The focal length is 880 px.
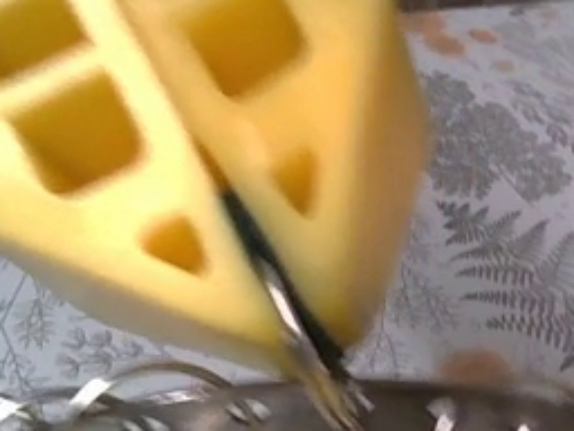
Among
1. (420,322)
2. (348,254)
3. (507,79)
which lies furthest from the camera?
(507,79)

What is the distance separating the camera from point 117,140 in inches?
3.76

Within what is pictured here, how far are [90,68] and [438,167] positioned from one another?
485 mm

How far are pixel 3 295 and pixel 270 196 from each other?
15.80 inches

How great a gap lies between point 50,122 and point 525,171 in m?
0.50

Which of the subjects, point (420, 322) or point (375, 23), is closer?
point (375, 23)

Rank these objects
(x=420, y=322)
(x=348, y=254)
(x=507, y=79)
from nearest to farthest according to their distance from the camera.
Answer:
(x=348, y=254) → (x=420, y=322) → (x=507, y=79)

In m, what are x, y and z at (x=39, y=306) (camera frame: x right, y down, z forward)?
(-0.120, 0.045, 0.457)

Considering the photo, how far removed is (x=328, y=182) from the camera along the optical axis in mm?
86

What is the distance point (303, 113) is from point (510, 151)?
20.26 inches

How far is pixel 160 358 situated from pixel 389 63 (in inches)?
14.17

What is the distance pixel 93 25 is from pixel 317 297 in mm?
34

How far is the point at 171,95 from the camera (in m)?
0.09

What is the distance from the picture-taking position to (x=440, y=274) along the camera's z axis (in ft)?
1.59

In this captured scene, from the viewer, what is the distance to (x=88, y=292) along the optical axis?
9.6 centimetres

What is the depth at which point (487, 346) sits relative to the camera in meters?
0.45

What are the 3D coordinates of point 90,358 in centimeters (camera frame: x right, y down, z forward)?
(-9.0, 6.7, 43.3)

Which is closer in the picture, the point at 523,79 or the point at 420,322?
the point at 420,322

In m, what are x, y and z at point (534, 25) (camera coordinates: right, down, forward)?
(0.208, -0.160, 0.717)

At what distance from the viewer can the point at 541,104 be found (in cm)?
62.6

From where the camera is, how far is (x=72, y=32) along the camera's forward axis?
96 millimetres

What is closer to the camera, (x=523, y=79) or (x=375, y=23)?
(x=375, y=23)

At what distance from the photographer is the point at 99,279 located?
8.8 cm
